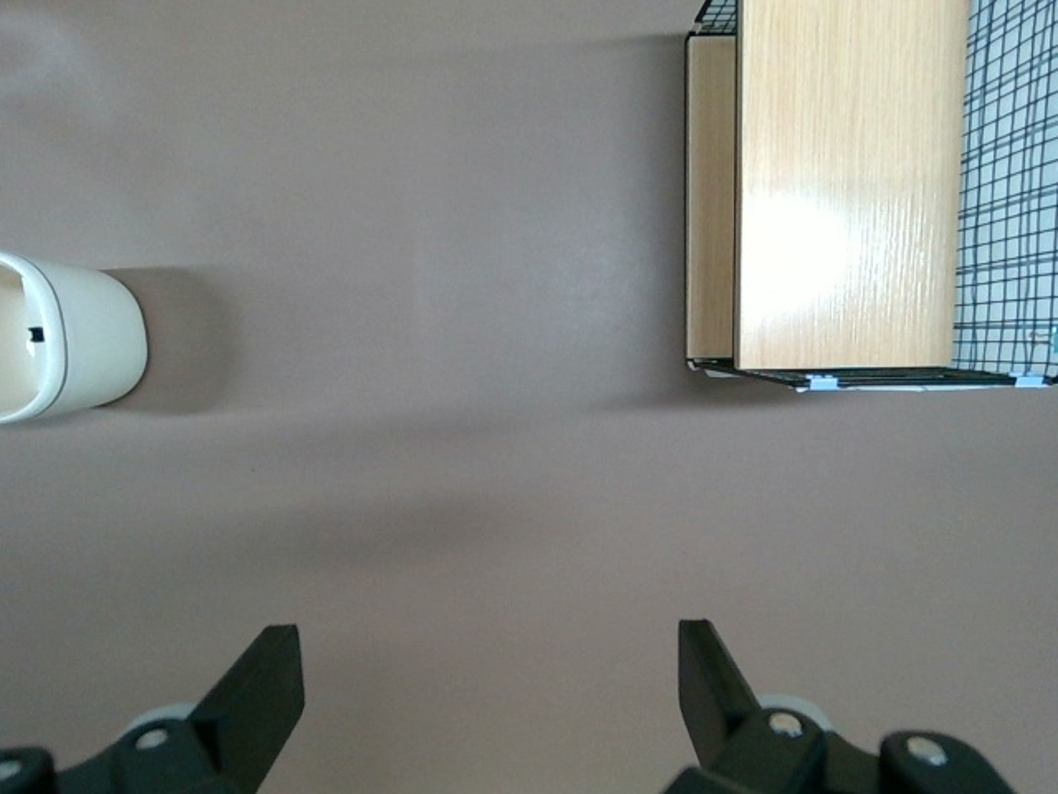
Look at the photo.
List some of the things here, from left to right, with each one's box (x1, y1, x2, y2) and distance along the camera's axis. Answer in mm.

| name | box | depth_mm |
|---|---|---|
| white cup | [0, 251, 147, 423] | 486 |
| light wooden board | [686, 36, 737, 359] | 561 |
| light wooden board | [736, 0, 969, 369] | 433 |
| black wire rack | [954, 0, 1058, 377] | 398 |

